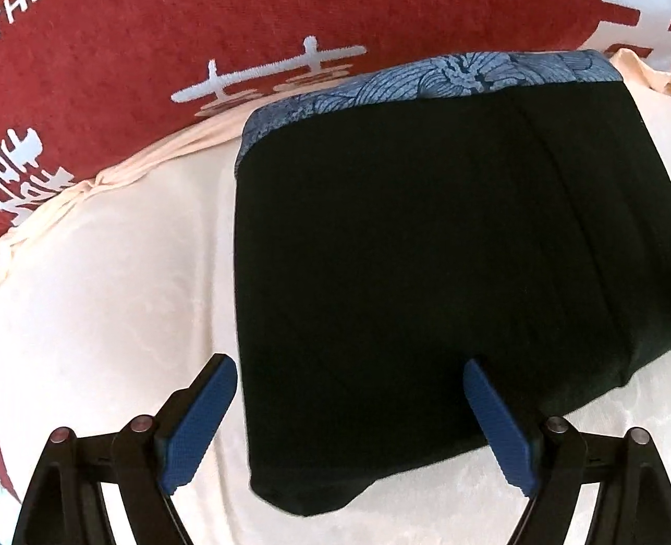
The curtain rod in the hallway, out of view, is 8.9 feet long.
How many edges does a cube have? Twelve edges.
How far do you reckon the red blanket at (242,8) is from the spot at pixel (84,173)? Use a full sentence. The segment joining the red blanket at (242,8) and the spot at pixel (84,173) has a length of 27 centimetres.
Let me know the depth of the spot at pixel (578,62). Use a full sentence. The photo places the spot at pixel (578,62) at a depth of 12 centimetres.
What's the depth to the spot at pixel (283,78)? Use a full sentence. The photo places the spot at pixel (283,78) at a depth of 21 centimetres.
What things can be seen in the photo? A black cloth item with a blue patterned edge, a pale quilted surface, a red fabric with silvery-white designs, and two gripper fingers with blue pads.
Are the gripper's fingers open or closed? Open.
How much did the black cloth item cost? Can't tell from the photo.
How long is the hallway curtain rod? 8.9 feet.
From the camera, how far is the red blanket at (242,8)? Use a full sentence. The estimated depth of the red blanket at (242,8) from the camera is 15 centimetres.
